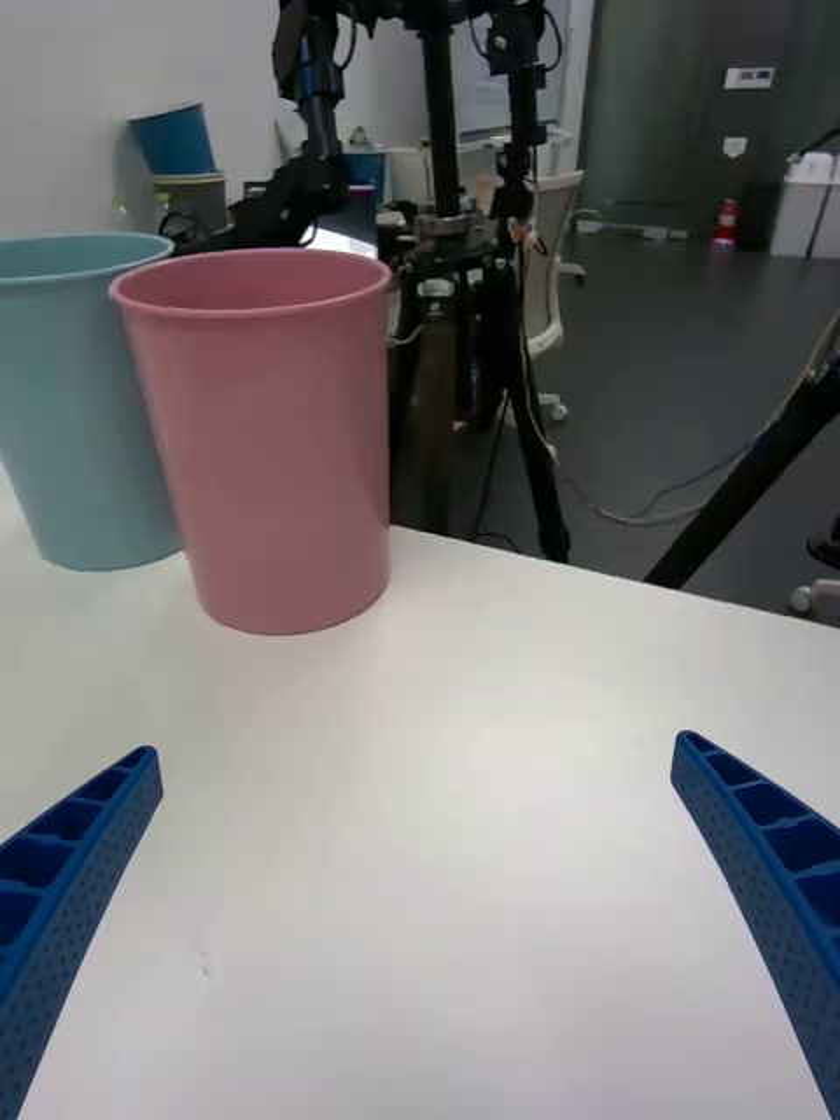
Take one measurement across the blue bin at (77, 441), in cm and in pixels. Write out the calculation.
Real span ≈ 26.7 cm
Edge pixels: (82, 235), (92, 570)
Span in the image = √((92 − 82)² + (570 − 235)²) = 335 px
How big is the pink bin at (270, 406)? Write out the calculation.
Real span ≈ 26.2 cm
Edge pixels: (250, 251), (250, 630)
Span in the image = 630 − 251 = 379 px
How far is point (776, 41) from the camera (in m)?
5.01
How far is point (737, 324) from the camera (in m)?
3.88
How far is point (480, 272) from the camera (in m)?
0.88
